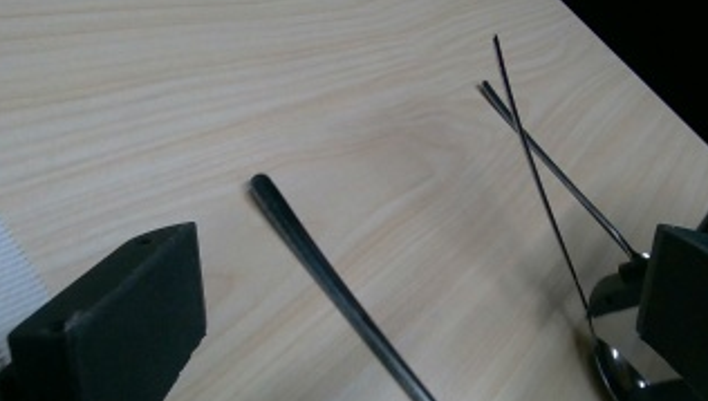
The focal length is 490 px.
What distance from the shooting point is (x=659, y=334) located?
86mm

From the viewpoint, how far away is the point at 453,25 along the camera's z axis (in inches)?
13.14

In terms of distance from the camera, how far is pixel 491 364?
0.599 ft

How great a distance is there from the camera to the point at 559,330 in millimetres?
209

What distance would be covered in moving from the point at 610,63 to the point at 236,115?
1.254 ft

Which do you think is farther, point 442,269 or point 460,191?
point 460,191

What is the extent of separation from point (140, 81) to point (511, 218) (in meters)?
0.176

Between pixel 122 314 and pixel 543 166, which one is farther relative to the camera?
pixel 543 166

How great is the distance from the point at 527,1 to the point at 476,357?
0.363 metres

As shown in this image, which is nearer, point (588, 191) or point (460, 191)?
point (460, 191)

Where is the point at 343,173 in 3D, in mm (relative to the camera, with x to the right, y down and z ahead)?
(-4, -11, 205)

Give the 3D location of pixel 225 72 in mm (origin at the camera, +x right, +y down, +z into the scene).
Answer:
(-54, -54, 208)

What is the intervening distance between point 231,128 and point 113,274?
0.417 feet

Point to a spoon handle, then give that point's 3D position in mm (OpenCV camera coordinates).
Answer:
[352, 312], at (0, 39, 167)

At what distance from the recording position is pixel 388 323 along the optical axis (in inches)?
6.77

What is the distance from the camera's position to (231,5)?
23.6cm

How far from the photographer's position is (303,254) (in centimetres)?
17.2

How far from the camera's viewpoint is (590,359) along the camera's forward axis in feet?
0.681
